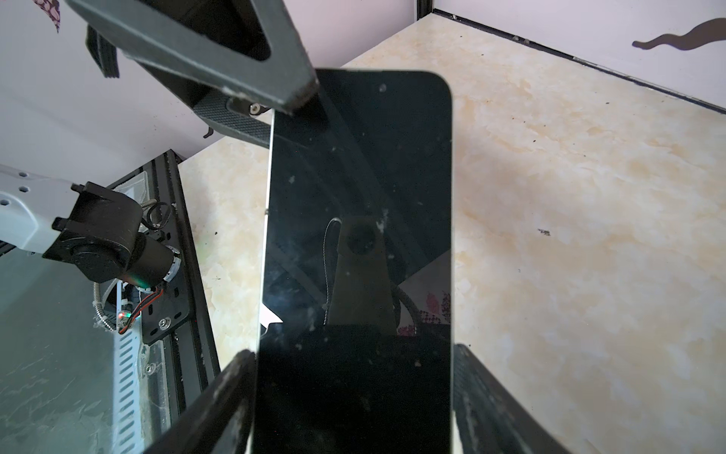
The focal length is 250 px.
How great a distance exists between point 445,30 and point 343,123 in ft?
2.13

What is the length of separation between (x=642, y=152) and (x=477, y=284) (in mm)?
279

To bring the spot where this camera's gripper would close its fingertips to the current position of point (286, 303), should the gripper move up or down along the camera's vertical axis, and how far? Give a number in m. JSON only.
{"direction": "up", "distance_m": 0.022}

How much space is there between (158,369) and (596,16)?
0.82m

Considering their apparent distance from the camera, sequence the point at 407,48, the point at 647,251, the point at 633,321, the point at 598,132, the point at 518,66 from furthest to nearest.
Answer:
the point at 407,48 → the point at 518,66 → the point at 598,132 → the point at 647,251 → the point at 633,321

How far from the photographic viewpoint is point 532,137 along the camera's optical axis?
0.38 meters

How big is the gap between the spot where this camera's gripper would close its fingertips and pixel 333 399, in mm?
14

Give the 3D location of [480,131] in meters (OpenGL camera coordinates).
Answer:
(0.206, 0.126, -0.407)

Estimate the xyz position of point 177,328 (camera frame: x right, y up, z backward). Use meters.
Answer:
(-0.237, -0.144, -0.344)

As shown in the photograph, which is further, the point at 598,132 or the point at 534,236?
the point at 598,132

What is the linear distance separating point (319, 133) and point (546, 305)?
29.9 centimetres

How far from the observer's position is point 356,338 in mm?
85

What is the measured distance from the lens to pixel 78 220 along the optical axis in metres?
0.27

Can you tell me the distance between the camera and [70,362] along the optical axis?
1.154 feet

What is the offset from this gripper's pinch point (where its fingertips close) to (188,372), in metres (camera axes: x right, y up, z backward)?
(-0.200, -0.130, -0.217)

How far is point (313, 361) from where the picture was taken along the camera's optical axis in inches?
3.33

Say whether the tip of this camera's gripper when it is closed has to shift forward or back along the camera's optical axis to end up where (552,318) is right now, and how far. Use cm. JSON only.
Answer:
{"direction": "forward", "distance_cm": 16.4}

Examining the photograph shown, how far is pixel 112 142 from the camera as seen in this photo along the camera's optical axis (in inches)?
21.02

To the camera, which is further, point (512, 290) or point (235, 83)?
point (512, 290)

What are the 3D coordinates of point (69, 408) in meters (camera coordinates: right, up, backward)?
(-0.354, -0.228, -0.318)

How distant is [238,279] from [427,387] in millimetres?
344

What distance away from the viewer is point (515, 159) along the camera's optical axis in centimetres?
36.6

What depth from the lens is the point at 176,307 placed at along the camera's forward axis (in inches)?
13.88

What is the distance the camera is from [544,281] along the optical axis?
277 mm

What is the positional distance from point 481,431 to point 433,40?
677 millimetres

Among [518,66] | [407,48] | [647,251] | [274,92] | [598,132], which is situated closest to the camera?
[274,92]
